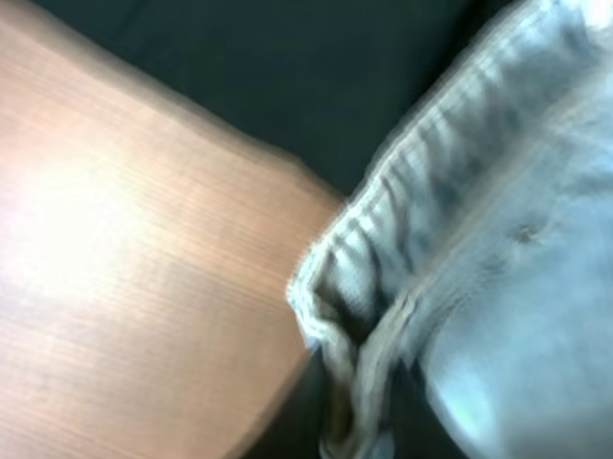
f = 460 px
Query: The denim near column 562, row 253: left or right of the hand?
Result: right
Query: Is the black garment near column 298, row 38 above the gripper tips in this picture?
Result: yes
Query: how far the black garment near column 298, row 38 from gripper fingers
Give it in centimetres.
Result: 10.6 centimetres
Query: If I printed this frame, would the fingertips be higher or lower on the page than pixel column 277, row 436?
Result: higher
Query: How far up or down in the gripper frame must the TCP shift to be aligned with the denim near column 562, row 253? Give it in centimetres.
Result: 3.1 centimetres down
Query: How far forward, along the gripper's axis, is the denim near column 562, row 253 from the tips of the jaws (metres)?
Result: 0.095 metres
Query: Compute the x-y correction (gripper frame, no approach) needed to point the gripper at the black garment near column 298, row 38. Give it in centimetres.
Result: 2.0 centimetres to the left, 5.6 centimetres up
